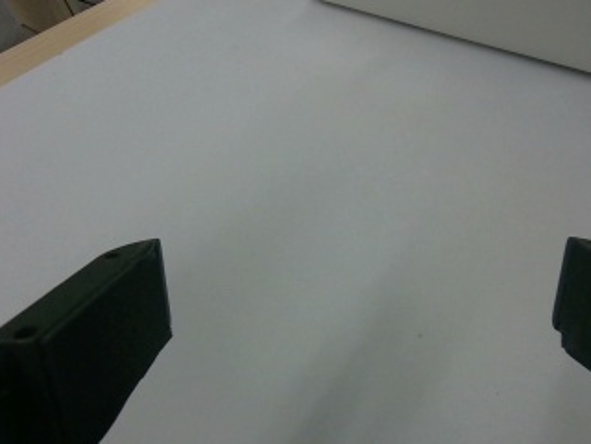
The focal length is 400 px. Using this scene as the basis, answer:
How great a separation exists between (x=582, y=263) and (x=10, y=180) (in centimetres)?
30.2

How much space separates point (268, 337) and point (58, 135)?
211 mm

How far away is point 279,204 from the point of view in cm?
22.9

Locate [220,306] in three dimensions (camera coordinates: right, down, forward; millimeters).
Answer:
(-35, 40, 196)

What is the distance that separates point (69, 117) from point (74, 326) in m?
0.28

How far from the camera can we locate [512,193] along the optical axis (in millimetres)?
217

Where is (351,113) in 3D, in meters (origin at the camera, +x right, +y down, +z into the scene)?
(0.039, -0.074, 0.271)

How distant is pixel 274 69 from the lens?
1.018ft

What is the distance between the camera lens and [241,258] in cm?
21.1

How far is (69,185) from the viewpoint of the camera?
0.26m

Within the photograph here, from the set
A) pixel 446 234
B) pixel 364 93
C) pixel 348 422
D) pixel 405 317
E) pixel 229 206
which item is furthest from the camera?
pixel 364 93

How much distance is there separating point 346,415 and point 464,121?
0.20 m

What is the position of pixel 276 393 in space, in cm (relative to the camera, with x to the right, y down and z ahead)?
(-0.8, 7.2, 16.9)

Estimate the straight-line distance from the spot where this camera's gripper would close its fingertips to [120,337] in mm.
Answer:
64

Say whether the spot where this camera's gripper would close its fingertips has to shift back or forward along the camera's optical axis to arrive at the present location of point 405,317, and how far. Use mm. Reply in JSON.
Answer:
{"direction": "forward", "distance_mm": 70}

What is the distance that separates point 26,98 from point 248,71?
0.543 feet

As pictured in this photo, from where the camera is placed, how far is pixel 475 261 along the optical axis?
19.5 cm

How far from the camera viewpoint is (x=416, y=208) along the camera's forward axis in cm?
21.8

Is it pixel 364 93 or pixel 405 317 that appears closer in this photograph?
pixel 405 317

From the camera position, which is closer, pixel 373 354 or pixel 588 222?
pixel 373 354

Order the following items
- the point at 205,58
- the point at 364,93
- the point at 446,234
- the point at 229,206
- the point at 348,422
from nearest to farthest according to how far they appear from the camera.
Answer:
the point at 348,422
the point at 446,234
the point at 229,206
the point at 364,93
the point at 205,58

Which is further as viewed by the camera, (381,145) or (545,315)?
(381,145)

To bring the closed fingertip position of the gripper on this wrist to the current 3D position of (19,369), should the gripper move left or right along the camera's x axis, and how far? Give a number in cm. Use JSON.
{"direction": "left", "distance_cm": 5.7}

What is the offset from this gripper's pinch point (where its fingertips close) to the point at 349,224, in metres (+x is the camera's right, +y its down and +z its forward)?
(0.011, -0.006, 0.104)

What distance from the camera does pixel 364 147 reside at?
25.0 cm

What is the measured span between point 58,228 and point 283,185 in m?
0.13

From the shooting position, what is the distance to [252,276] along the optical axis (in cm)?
20.4
